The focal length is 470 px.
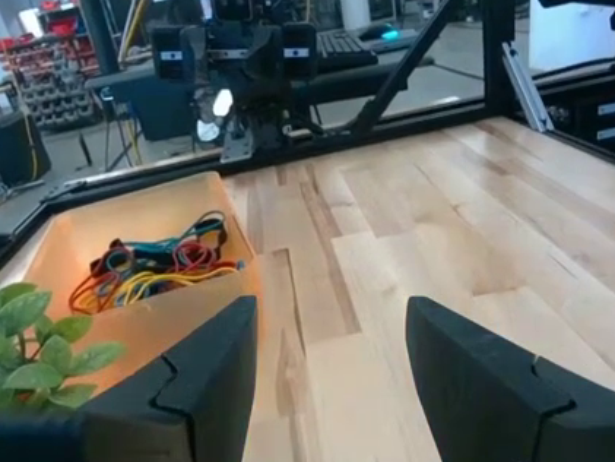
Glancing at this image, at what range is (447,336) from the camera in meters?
0.085

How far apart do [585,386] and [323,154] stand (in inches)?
17.66

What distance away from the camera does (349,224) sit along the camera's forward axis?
37.8 centimetres

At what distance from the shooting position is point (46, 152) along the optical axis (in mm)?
3257

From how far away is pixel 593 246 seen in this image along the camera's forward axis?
0.306m

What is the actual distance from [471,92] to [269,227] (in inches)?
12.99

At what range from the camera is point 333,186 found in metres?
0.436

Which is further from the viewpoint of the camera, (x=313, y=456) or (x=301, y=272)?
(x=301, y=272)

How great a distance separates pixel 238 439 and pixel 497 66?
0.602 meters

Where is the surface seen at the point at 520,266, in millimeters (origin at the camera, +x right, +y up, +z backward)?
(134, -23, -302)

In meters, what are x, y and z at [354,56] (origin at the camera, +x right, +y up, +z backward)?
(0.066, 0.250, -0.681)

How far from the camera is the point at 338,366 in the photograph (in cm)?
26.0

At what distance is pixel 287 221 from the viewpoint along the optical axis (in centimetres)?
39.9

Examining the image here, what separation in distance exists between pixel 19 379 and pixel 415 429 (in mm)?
170

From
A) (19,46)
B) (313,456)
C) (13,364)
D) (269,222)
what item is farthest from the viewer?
(19,46)

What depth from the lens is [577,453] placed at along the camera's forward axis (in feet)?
0.176

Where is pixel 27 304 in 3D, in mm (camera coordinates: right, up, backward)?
(-123, -32, -202)

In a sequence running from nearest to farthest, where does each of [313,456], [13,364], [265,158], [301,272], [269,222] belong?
[13,364]
[313,456]
[301,272]
[269,222]
[265,158]

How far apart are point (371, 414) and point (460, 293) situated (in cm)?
10.1

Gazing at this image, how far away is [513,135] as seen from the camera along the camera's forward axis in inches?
18.12

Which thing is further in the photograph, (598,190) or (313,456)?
(598,190)

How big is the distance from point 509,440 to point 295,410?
18.8 centimetres

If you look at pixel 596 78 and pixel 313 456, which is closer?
pixel 313 456
